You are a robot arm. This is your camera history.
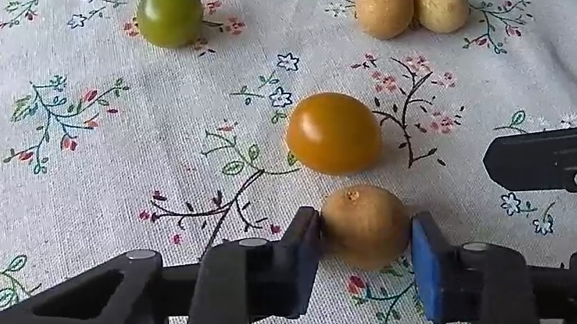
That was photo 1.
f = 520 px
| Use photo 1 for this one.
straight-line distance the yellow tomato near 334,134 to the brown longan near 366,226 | 3.5 cm. |
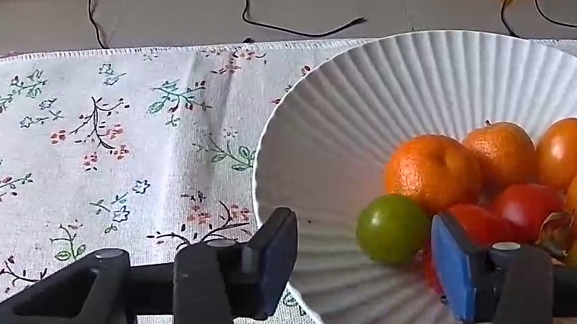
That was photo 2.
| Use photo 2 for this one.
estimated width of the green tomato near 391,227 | 2.6 cm. |
